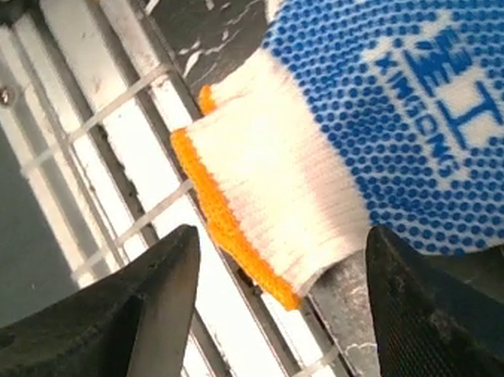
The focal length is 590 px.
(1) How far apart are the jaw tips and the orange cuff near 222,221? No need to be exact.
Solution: 6 cm.
